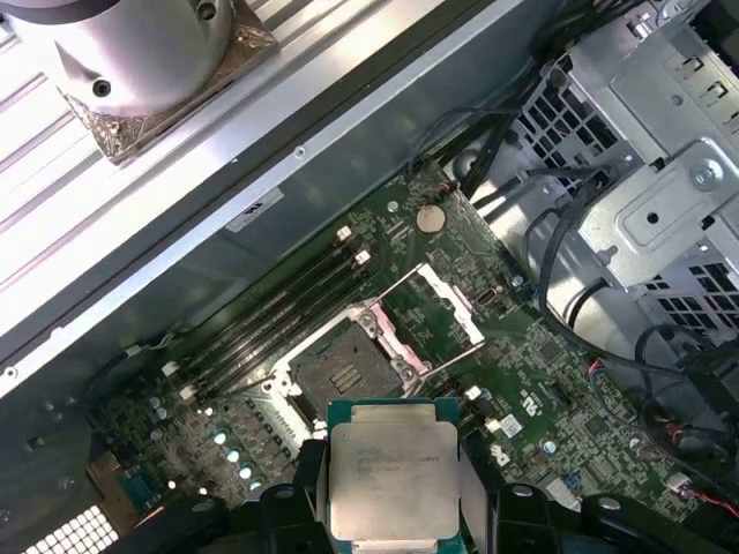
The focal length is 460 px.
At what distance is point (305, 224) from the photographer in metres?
0.293

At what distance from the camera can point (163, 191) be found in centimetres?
35.4

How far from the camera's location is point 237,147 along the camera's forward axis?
0.355 meters

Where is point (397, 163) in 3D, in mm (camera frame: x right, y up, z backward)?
(21, 80, -309)

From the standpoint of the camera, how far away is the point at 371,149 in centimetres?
24.0

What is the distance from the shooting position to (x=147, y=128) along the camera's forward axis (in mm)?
346

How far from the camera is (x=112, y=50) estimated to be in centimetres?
28.6

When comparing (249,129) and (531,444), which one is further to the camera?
(249,129)

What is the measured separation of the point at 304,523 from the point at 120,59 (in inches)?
12.41

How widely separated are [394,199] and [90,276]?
0.204 metres

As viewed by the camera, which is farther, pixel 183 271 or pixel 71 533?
pixel 71 533

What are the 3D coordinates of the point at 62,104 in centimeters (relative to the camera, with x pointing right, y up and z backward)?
(-24.4, 14.3, -36.3)

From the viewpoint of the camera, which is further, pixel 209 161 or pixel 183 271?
pixel 209 161

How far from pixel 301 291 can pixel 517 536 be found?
0.241m

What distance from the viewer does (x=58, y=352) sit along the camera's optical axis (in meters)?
0.173

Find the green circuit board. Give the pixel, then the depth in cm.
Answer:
(554, 404), 31.2 cm

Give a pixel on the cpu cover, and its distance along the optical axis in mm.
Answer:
(450, 300), 309 mm

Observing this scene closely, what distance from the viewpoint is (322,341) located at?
0.316 metres

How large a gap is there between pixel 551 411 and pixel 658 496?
0.299 ft
